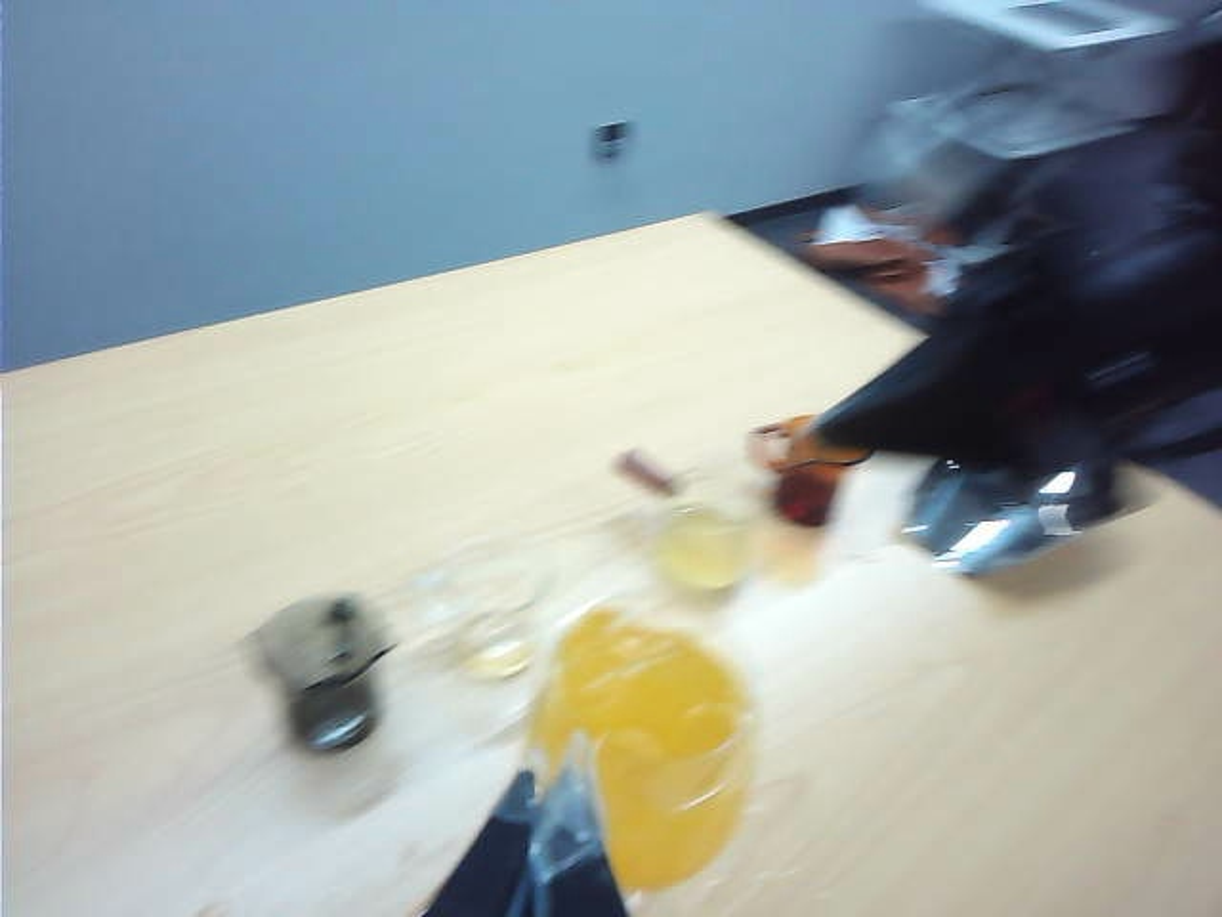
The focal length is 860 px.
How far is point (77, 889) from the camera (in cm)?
38.5
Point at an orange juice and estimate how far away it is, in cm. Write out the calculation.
Location: (659, 707)
Opposite edges: (598, 769), (738, 684)
Apparent size = √((738 - 598)² + (769 - 684)²) = 164 px
True size ≈ 5.2 cm
Distance = focal length × true size / apparent size = 860 × 5.2 / 164 = 27.3 cm
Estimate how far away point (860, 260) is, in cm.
282.1
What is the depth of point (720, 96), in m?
2.561
